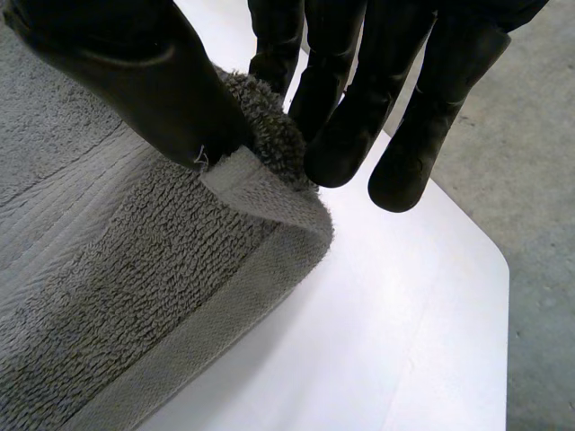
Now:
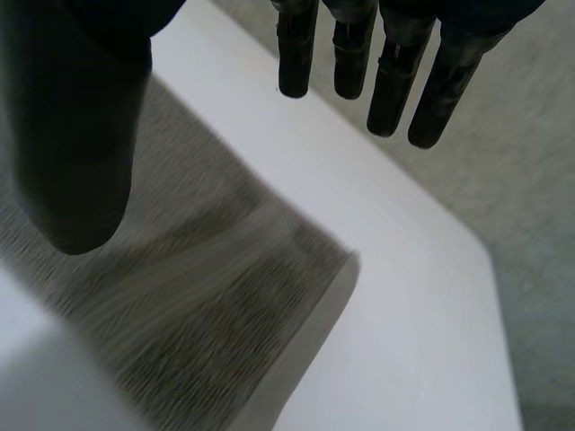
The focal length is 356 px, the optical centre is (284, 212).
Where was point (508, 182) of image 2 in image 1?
[536, 193]
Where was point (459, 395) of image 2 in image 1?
[444, 400]
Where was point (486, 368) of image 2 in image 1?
[480, 378]
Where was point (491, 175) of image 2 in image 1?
[519, 184]
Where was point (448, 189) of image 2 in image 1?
[472, 195]
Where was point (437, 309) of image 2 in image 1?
[437, 315]
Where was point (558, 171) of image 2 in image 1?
out of view
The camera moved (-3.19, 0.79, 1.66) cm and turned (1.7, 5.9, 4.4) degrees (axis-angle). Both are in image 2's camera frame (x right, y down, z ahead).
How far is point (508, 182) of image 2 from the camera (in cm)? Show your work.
Same point in image 1: (536, 193)
Lens distortion: small
Corrected for the turn = (536, 193) rotated by (-1.7, -5.9, -4.4) degrees = (483, 188)
Disparity in x = 483 - 508 = -25 px
Pixels from centre = 483 - 284 = 199 px
Depth = (focal length * move right - pixels from centre * move ahead) / disparity = (356 * (-3.19) - 199 * 1.66) / (-25) = (-1135.64 - 330.34) / (-25) = -1465.98 / (-25) = 58.6 cm
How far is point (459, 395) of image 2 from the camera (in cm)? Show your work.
Same point in image 1: (444, 400)
Lens distortion: small
Corrected for the turn = (444, 400) rotated by (-1.7, -5.9, -4.4) degrees = (418, 394)
Disparity in x = 418 - 459 = -41 px
Pixels from centre = 418 - 284 = 134 px
Depth = (focal length * move right - pixels from centre * move ahead) / disparity = (356 * (-3.19) - 134 * 1.66) / (-41) = (-1135.64 - 222.44) / (-41) = -1358.08 / (-41) = 33.1 cm
